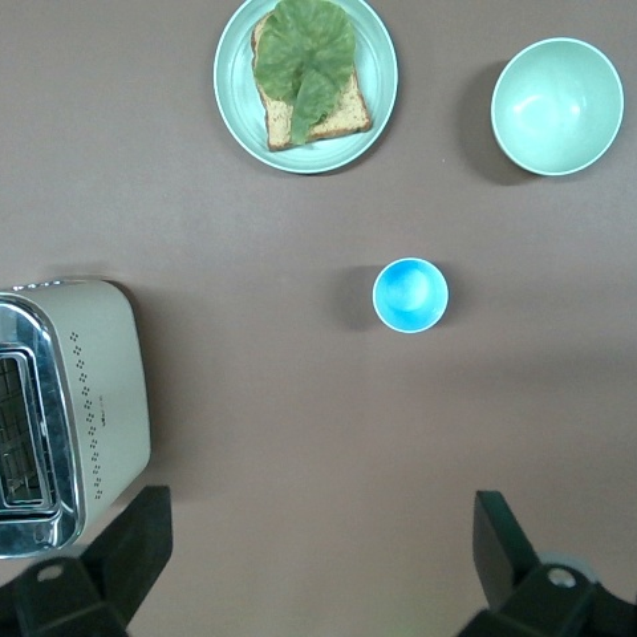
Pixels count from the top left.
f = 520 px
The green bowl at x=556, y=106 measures 13.3 cm across.
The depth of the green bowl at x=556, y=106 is 56.4 cm.
